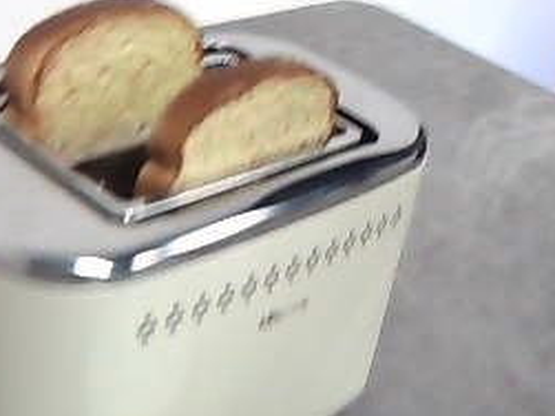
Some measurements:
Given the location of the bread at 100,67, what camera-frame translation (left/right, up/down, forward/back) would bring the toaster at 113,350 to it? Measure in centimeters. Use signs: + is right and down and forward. (-2.1, -12.3, +5.7)
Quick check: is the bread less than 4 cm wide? Nope.
